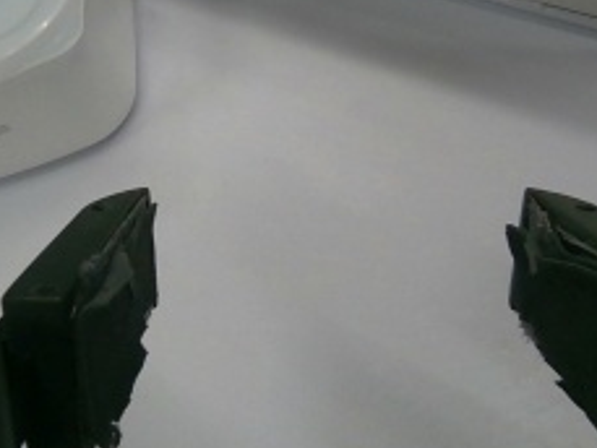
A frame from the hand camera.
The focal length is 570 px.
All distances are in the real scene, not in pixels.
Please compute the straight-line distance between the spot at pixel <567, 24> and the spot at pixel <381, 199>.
about 3.9 in
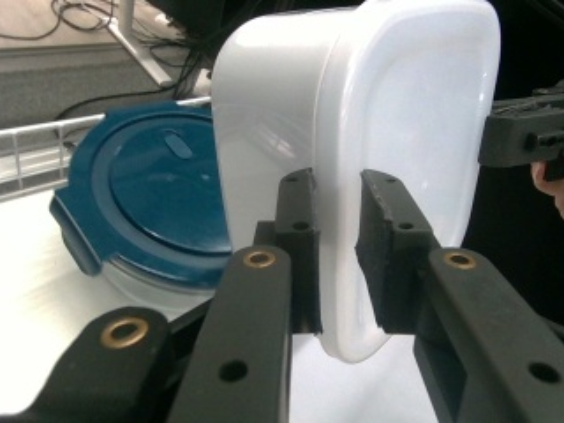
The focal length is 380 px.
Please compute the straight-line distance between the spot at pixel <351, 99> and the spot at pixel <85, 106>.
about 65.2 in
